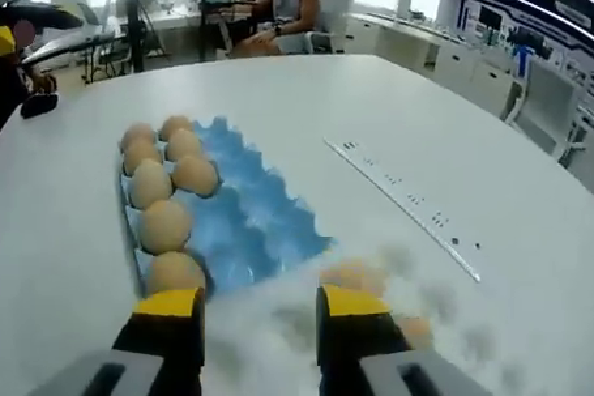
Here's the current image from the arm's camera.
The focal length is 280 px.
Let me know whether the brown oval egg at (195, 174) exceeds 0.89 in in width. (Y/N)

Y.

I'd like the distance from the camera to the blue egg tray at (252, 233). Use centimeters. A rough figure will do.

21 cm.

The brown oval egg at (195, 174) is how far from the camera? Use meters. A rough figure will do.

0.24 m.

